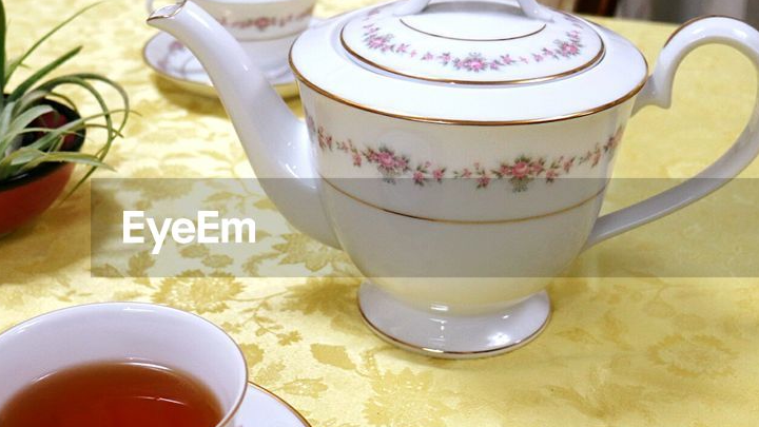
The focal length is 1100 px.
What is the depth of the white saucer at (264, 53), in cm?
98.0
